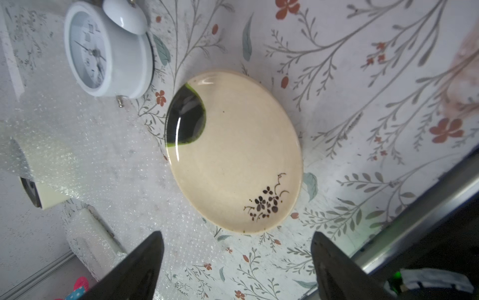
What is the fingertip distance to the bubble wrap near (85, 142)?
Answer: 0.393 m
Measure the gap from the fingertips to the cream round ceramic plate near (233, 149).
Answer: 0.091 m
In the wrist camera, up or down from the end effector centerline, how far is the white alarm clock?
Answer: up 0.099 m
Along the approach direction, how far is the white alarm clock past the fingertips?
Answer: 0.114 m
Find the left/right offset of the white alarm clock relative to the tips of the gripper.
Answer: left 0.122 m
